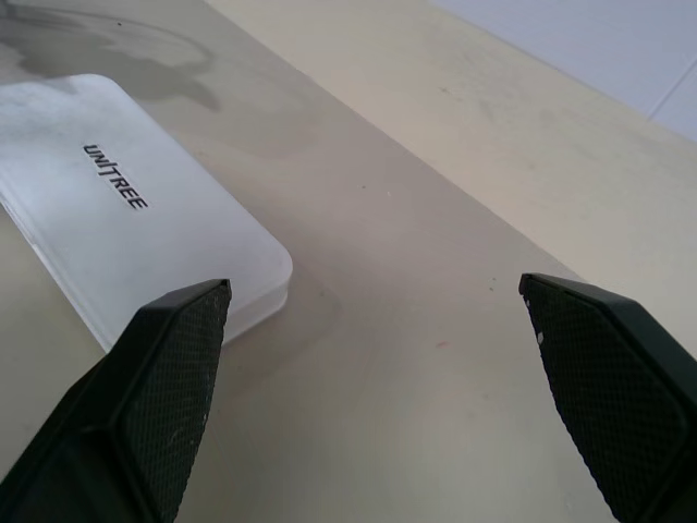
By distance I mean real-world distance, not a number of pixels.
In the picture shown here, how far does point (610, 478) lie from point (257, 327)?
6.08 inches

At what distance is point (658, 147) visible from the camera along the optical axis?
460 millimetres

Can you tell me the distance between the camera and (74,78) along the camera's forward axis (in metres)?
0.251

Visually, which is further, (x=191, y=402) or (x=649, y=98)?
(x=649, y=98)

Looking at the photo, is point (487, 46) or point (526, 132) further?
point (487, 46)

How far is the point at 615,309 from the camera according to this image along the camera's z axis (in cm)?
7.2

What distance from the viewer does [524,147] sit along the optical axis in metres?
0.390

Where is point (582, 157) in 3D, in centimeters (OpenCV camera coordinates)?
(22.7, -9.8, 40.3)

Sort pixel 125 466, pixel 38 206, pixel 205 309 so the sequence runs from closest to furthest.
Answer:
pixel 125 466 < pixel 205 309 < pixel 38 206

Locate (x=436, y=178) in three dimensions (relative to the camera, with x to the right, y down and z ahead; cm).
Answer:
(7.0, -6.2, 32.0)

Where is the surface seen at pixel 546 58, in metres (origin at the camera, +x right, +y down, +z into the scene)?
(0.280, -0.279, 0.585)

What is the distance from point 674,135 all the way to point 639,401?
1.914 feet

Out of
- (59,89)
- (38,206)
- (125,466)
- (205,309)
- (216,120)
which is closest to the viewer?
(125,466)

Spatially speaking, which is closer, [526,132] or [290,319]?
[290,319]

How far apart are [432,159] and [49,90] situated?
25.6 centimetres

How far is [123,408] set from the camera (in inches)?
2.24

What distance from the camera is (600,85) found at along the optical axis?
21.70 inches

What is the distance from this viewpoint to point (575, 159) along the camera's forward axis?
1.303ft

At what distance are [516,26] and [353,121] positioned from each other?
1.332ft

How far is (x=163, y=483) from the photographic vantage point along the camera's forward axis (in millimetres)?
65

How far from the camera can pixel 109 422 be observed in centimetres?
5.5

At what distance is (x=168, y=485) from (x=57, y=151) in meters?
0.205

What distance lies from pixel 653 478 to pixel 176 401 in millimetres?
73
